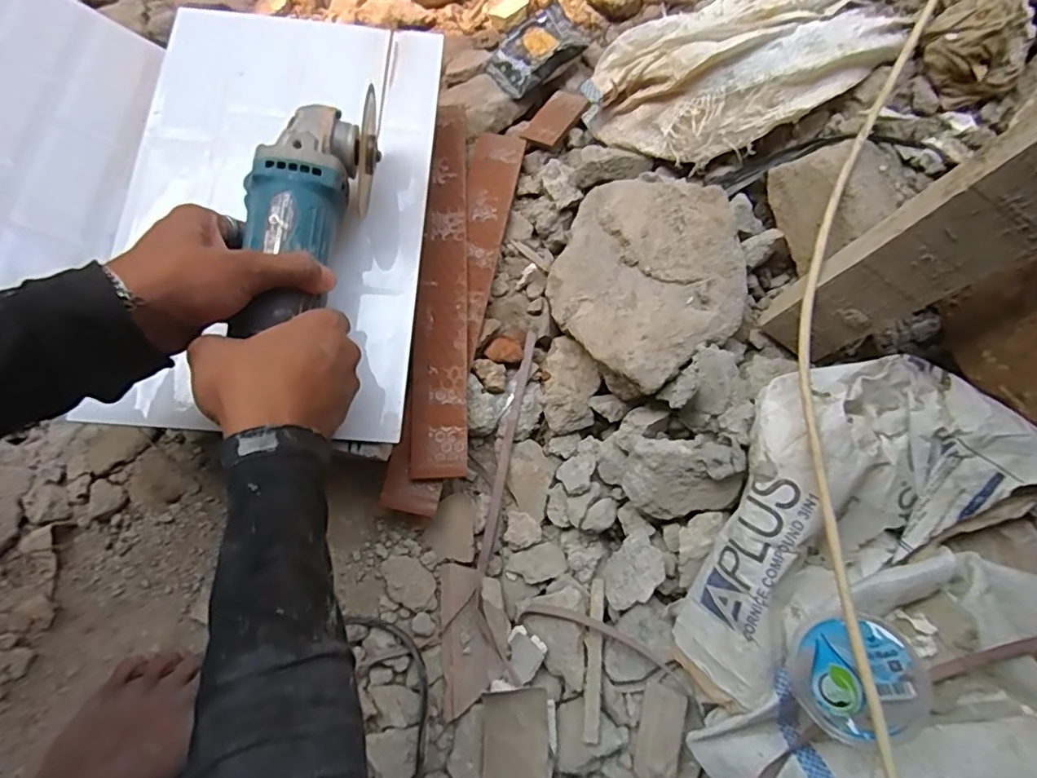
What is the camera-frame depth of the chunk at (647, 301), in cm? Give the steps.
Edges: (641, 178), (641, 394)
True size parallel to the image plane ≈ 20.0 cm
Size in pixels = 394 - 178 = 216 px
Focal length ≈ 570 px
Depth = focal length × true size / size in pixels = 570 × 20.0 / 216 = 52.8 cm
